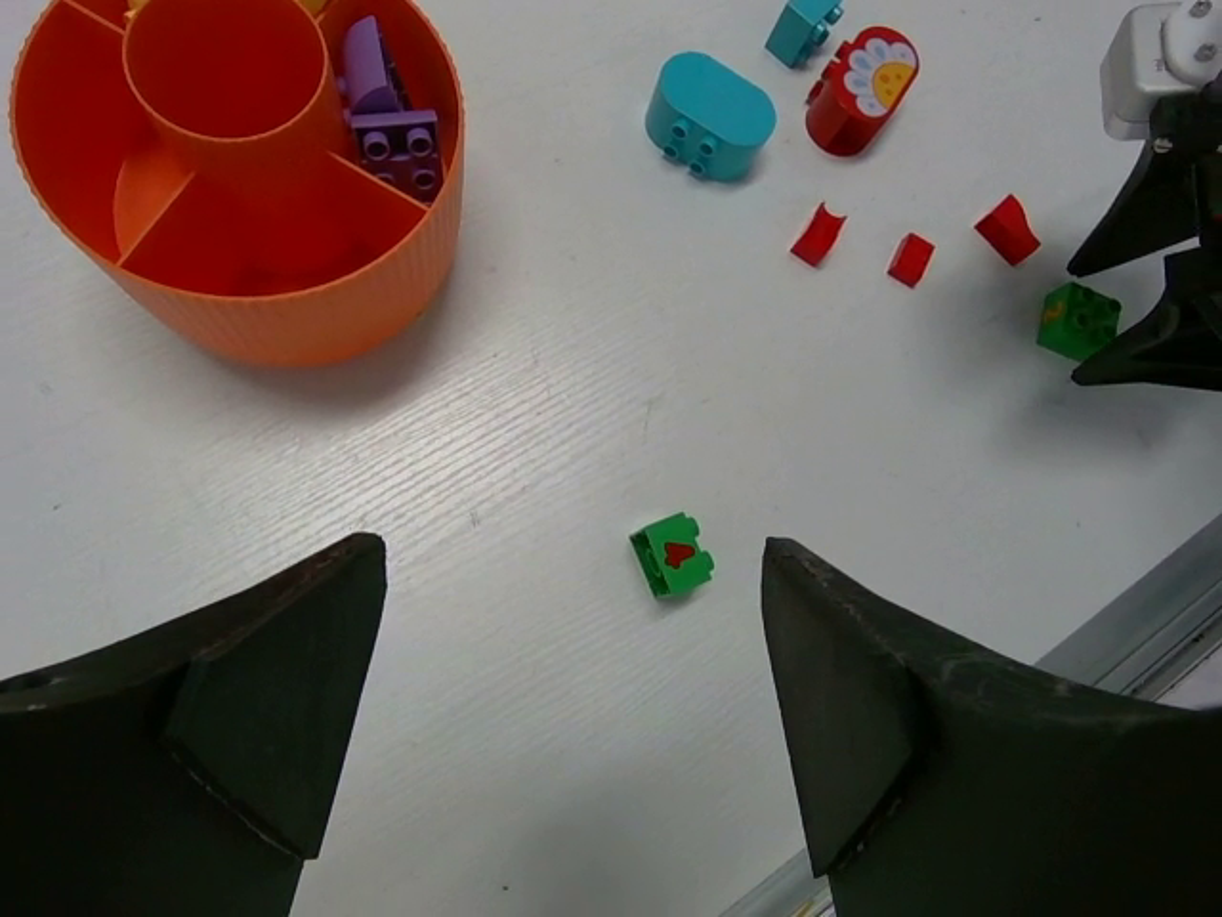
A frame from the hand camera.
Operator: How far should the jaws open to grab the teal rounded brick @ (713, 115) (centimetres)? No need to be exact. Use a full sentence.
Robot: The width across the teal rounded brick @ (713, 115) works out to 6 cm.
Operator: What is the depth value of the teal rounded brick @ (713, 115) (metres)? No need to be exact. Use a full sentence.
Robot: The teal rounded brick @ (713, 115) has a depth from the camera of 0.37 m.
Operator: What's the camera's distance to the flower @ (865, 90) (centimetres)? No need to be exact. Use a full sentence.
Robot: The distance from the camera to the flower @ (865, 90) is 39 cm.
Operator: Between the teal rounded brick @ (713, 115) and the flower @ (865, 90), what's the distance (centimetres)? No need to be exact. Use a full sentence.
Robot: The actual distance between the teal rounded brick @ (713, 115) and the flower @ (865, 90) is close to 9 cm.
